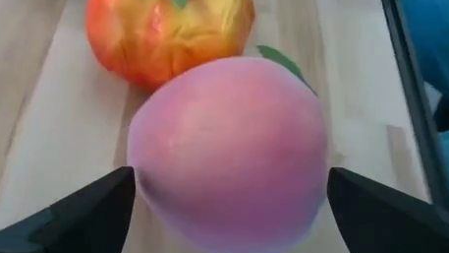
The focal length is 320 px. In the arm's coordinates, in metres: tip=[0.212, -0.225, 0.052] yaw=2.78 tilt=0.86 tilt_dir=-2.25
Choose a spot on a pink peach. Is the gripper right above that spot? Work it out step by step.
Pink peach: pixel (230, 166)
Going straight down, the gripper lands at: (233, 180)
Error right in the image ≈ -0.008 m
Error up in the image ≈ 0.000 m
Image right, in the arm's axes = (cos(yaw), sin(yaw)) = (cos(2.78), sin(2.78)) = (-0.935, 0.354)
Image up, in the arm's axes = (-sin(yaw), cos(yaw)) = (-0.354, -0.935)
Move = error right × image right + error up × image up = -0.008 × (-0.935, 0.354) + 0.000 × (-0.354, -0.935) = (0.007, -0.003) m
New position = tip + move = (0.212, -0.225) + (0.007, -0.003) = (0.219, -0.228) m
Length of the move = √(0.007² + (-0.003)²) = 0.008 m
Lined up (within 0.02 m)? 0.008 < 0.02, so yes
